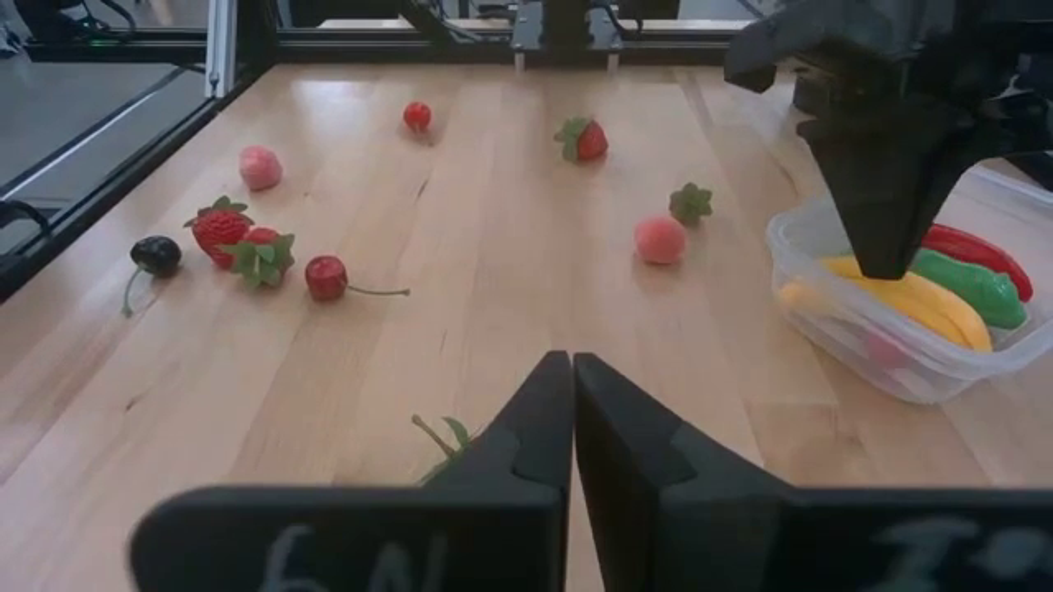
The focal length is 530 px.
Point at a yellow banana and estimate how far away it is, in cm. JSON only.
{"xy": [912, 295], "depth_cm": 26.5}
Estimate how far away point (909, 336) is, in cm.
22.6
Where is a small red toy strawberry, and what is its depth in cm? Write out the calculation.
Pixel: (221, 224)
Opposite edges: (203, 249), (245, 207)
Span in the image = √((245 - 203)² + (249 - 207)²) = 59 px
Physical span ≈ 3.7 cm
Distance from the camera = focal length × physical span / span in the image = 530 × 3.7 / 59 = 33.2 cm
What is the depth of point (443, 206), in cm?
39.6
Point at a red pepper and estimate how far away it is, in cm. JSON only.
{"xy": [951, 240], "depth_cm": 30.8}
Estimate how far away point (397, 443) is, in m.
0.242
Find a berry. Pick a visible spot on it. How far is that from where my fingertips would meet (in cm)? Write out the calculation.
Where the fingertips would meet: at (575, 386), depth ≈ 10.9 cm
Berry: at (660, 231), depth ≈ 33.1 cm
Forward = object depth - fingertip depth = 33.1 - 10.9 = 22.2 cm
Right of the fingertips ≈ 7.5 cm
Down from the fingertips ≈ -5.9 cm
Total distance = √(forward² + right² + down²) = √(22.2² + 7.5² + (-5.9)²) = 24.2 cm
